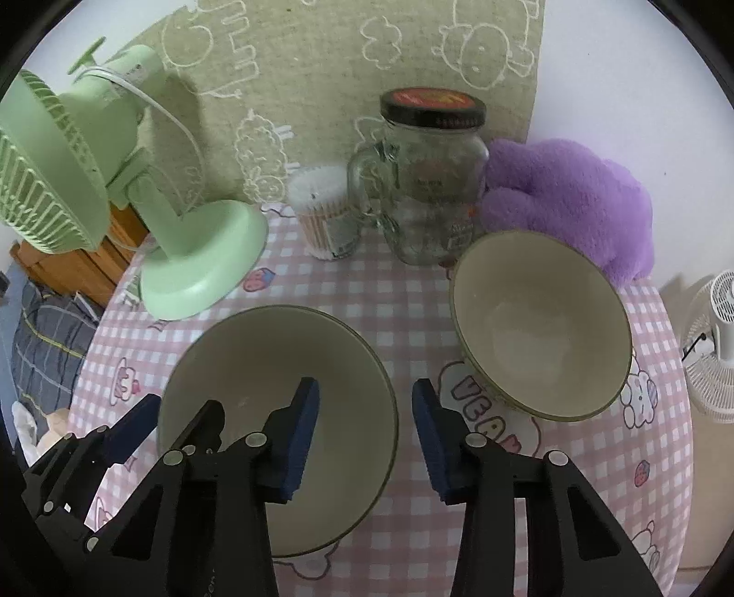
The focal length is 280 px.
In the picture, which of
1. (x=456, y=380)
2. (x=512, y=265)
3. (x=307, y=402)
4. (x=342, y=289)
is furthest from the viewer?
(x=342, y=289)

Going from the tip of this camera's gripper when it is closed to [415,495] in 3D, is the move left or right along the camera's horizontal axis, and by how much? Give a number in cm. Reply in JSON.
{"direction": "right", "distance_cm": 3.1}

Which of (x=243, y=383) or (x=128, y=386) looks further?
(x=128, y=386)

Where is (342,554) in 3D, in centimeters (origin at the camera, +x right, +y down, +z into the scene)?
(-1.4, 15.2, 13.1)

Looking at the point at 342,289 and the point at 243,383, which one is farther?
the point at 342,289

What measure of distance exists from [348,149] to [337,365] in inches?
9.17

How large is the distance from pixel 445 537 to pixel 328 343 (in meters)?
0.144

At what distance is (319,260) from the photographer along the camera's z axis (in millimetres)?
260

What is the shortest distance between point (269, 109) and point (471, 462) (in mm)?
321

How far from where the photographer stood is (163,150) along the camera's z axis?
24.6cm

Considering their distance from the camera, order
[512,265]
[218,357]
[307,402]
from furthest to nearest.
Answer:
[512,265] > [218,357] > [307,402]

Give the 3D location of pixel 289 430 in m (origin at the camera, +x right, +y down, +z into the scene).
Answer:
(-0.024, 0.037, 0.082)

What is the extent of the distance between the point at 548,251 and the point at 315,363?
0.168 meters

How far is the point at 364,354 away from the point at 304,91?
25.1 cm

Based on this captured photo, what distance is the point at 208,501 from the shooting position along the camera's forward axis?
0.063 m

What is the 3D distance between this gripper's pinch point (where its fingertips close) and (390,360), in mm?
74

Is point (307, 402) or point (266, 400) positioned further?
point (266, 400)

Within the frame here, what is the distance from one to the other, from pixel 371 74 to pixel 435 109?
0.391 ft

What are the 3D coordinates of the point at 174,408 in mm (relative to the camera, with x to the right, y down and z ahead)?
(-105, 52, 124)

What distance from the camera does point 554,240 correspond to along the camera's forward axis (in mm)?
161

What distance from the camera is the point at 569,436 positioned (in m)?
0.153

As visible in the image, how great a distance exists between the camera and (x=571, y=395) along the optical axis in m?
0.128

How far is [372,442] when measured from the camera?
0.115 m

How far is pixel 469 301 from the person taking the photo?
153 mm

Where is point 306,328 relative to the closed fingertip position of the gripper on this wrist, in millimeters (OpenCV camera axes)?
(-31, -30, 16)

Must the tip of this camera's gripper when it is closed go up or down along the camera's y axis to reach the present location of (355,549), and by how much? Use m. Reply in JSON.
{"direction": "down", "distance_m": 0.111}

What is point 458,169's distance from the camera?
0.166 m
